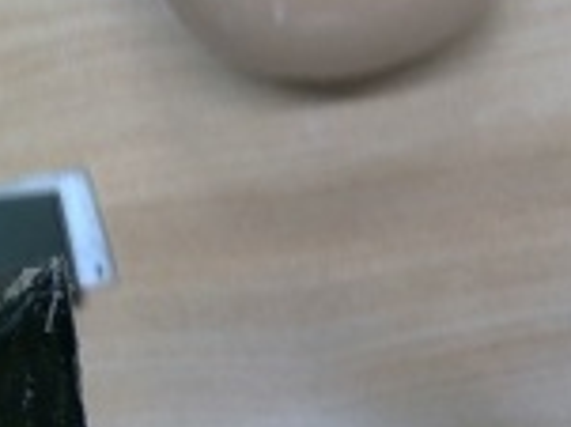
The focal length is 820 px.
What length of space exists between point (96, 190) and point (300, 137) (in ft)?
0.119

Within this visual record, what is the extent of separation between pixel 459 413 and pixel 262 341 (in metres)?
0.037

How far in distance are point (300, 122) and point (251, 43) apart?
0.022 meters

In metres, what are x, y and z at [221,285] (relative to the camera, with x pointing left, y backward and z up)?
(0.011, -0.143, -0.013)

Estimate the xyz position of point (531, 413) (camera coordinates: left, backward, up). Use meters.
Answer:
(-0.043, -0.138, -0.035)

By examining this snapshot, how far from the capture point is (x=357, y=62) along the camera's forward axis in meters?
0.117

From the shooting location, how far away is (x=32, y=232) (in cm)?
14.4

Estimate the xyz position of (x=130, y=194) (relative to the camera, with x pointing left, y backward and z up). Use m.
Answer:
(0.026, -0.143, 0.003)

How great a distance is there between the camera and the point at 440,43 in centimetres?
11.9

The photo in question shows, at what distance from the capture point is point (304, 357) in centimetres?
14.3

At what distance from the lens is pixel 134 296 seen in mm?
146

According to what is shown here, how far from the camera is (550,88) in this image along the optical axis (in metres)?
0.129

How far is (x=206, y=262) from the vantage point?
0.470ft

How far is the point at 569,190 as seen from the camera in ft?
0.429

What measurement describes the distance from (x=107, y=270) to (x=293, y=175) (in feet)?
0.120

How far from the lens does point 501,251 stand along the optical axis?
134 mm
